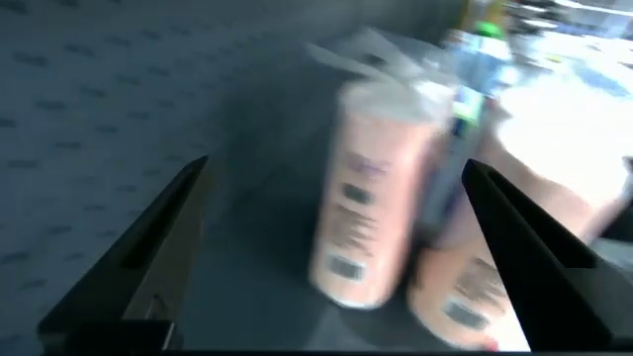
less depth (the point at <27, 241> vs the point at <146, 101>) = point at <27, 241>
the point at <406, 151> observed depth (m) = 0.213
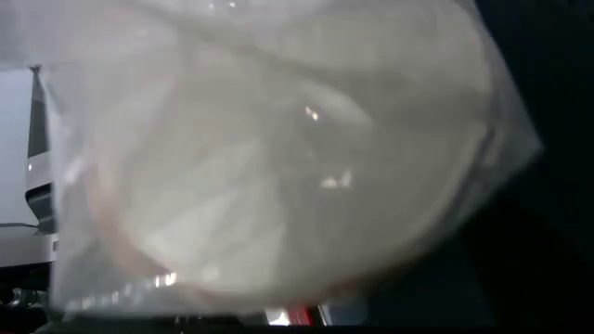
less depth (the point at <579, 105> vs the point at <40, 239>) = point at <579, 105>
the point at <29, 289> observed depth (m) = 0.314
